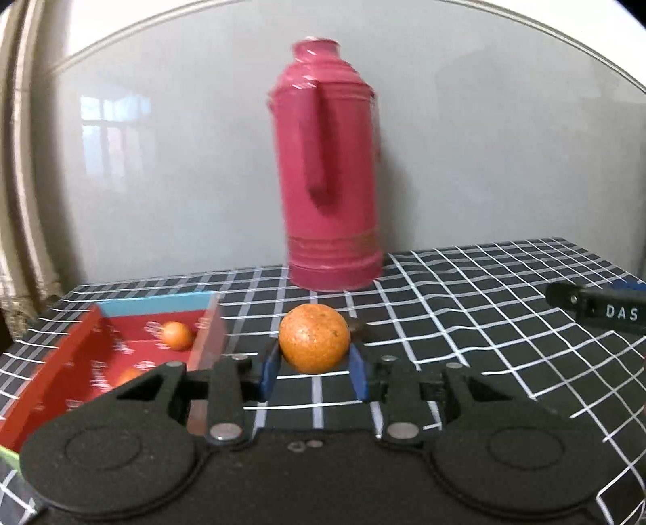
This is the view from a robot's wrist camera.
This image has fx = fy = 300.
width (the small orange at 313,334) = 3.6 centimetres
